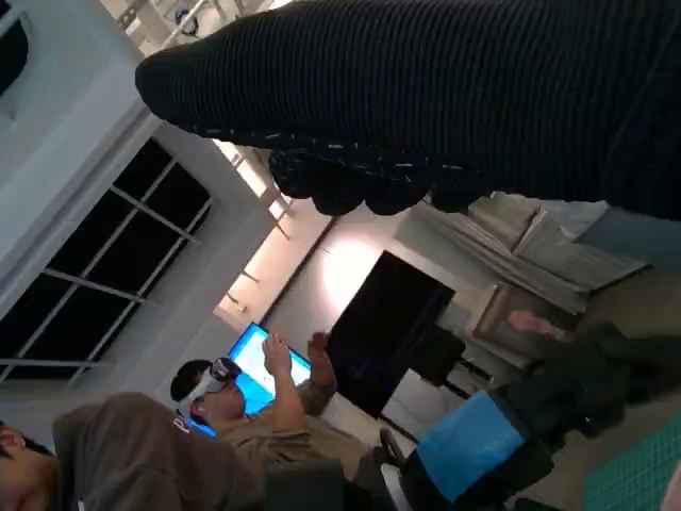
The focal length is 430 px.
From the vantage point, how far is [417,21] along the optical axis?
2.49 inches

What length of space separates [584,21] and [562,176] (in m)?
0.020

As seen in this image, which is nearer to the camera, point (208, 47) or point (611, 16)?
point (611, 16)

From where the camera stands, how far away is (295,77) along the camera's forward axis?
0.071 meters

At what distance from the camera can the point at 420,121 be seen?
0.066 meters

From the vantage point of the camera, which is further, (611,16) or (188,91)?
(188,91)

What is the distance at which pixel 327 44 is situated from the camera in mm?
68

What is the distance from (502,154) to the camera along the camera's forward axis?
6.3cm

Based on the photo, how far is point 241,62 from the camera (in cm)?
7.5

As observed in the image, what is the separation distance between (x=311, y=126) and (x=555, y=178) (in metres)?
0.040

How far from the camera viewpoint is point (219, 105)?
0.260 ft

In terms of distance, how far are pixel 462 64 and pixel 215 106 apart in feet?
0.147

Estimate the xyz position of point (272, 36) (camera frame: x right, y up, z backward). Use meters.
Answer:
(-0.011, 0.037, -0.073)

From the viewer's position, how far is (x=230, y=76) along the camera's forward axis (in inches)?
3.01

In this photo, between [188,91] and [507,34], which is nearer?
[507,34]

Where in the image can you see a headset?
(220,369)

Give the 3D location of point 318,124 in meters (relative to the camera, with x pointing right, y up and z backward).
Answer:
(-0.004, 0.022, -0.072)
